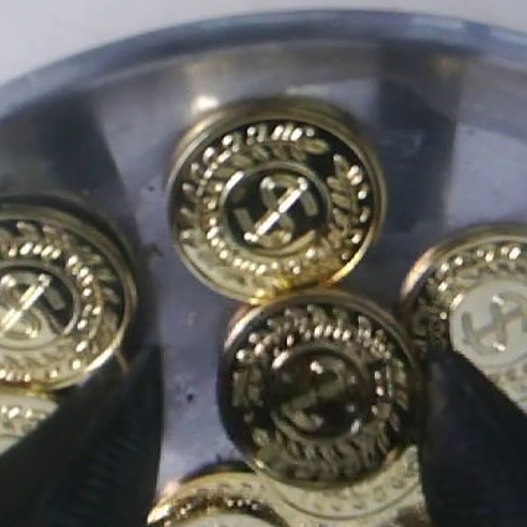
Input: For a 0.023 meters opening, is the gold coin at x=277, y=198 narrow enough? Return a boolean.
Output: False
Input: From the camera, how far is the gold coin at x=277, y=198? Report lengths in m. Number only.
Output: 0.113
Input: Tell me how far into the scene the silver plate sits, measured from the camera. Report lengths in m. Number only.
Output: 0.113
